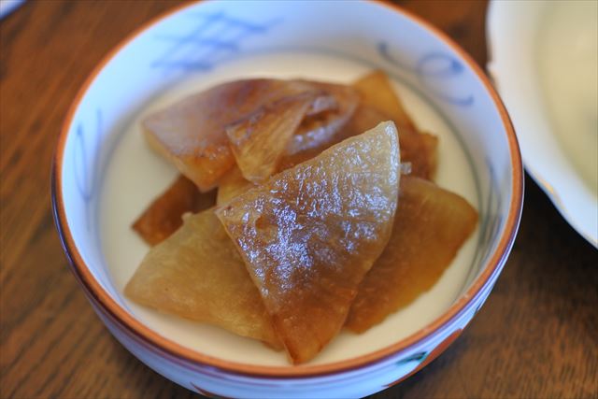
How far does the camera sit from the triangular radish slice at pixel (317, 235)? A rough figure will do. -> 219 mm
